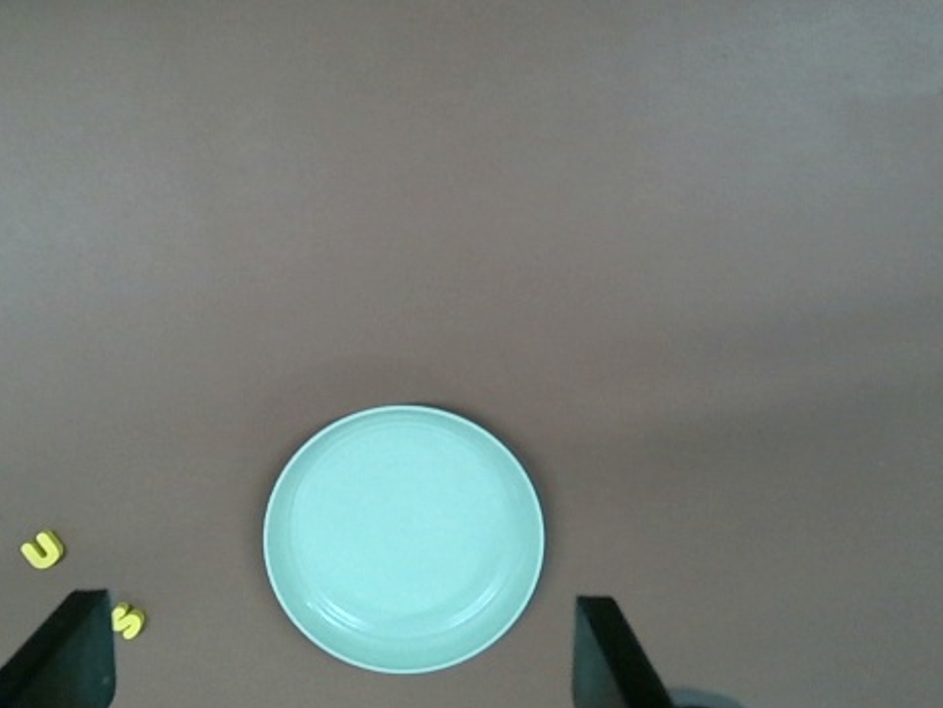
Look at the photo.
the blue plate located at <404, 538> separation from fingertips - 420 mm.
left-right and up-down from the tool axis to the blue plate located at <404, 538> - Right: 16 mm, down: 141 mm.
